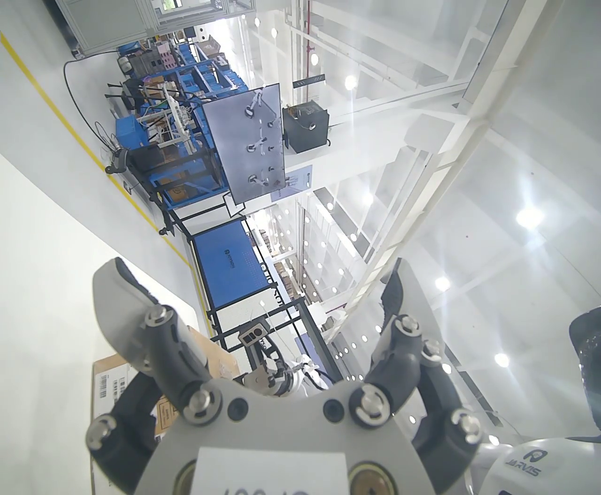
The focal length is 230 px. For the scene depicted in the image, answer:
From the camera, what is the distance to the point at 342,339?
6.010 metres

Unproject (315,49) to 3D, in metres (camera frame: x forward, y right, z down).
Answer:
(4.576, 0.605, -4.294)

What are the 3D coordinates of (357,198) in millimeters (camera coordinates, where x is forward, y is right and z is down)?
(5586, 1752, -1324)

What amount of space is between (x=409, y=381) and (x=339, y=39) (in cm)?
629.7

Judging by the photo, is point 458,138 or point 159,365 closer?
point 159,365

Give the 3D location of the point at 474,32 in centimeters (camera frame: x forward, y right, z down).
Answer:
(327.6, 311.4, -363.9)

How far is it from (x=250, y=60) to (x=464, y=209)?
231.46 inches

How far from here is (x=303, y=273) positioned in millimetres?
6163

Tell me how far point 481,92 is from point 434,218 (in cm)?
264.7

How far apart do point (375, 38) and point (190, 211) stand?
4.621 m

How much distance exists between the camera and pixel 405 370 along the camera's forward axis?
6.6cm

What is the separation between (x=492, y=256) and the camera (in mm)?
4367

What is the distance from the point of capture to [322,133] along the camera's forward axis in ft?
12.592

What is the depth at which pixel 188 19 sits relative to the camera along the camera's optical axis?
2.338 m

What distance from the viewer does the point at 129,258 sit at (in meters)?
1.845

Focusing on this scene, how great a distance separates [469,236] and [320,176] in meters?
3.496

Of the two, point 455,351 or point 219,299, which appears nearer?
point 219,299

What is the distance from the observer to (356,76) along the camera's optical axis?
175.24 inches

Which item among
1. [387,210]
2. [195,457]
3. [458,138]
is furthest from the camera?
[387,210]

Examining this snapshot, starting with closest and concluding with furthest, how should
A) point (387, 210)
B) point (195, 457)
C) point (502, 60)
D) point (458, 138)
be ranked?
point (195, 457), point (502, 60), point (458, 138), point (387, 210)

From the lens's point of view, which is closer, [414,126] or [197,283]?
[197,283]

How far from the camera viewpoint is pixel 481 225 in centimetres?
456.1

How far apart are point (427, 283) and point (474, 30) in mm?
4804
